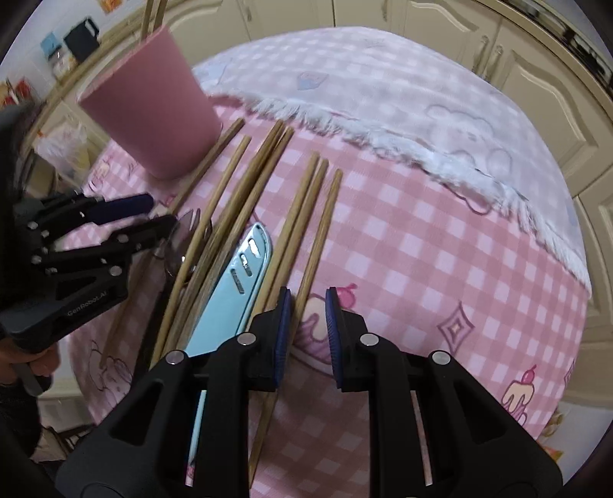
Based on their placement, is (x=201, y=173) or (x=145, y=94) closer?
(x=145, y=94)

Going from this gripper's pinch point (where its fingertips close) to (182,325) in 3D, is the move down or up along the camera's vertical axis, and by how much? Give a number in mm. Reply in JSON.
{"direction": "down", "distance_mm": 20}

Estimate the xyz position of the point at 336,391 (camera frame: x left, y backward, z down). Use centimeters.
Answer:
(-1.5, -10.9, 8.6)

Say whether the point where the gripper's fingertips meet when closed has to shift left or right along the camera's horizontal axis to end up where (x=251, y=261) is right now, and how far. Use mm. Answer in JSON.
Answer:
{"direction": "left", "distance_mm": 34}

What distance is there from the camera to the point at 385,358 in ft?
0.216

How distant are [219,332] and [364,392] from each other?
0.292 ft

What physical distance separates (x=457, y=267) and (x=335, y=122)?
0.130 m

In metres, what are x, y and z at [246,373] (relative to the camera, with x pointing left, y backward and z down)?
(0.019, -0.064, 0.043)

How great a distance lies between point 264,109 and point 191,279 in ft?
0.467

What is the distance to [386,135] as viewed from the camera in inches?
5.93

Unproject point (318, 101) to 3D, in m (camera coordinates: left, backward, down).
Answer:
(-0.008, -0.171, -0.109)

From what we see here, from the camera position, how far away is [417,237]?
13.1cm

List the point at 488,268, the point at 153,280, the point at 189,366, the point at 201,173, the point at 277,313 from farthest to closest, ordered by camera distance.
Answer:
1. the point at 201,173
2. the point at 153,280
3. the point at 488,268
4. the point at 277,313
5. the point at 189,366

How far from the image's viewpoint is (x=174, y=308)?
128 millimetres

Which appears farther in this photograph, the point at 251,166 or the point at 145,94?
the point at 251,166

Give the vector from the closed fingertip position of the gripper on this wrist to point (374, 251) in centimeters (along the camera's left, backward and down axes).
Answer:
(-3.7, -0.3, -2.8)

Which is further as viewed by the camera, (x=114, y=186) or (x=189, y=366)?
(x=114, y=186)

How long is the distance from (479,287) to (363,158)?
115mm

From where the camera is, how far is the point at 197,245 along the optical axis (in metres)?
0.138

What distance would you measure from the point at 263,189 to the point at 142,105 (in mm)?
101

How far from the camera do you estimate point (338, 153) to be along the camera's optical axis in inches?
6.14

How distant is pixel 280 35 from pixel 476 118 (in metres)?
0.263

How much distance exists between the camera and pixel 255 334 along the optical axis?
0.078m

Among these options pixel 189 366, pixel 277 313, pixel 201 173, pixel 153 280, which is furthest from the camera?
pixel 201 173

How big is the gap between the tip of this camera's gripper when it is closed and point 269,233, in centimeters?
4.8

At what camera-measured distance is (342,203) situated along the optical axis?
144mm

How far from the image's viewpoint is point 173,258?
0.458 feet
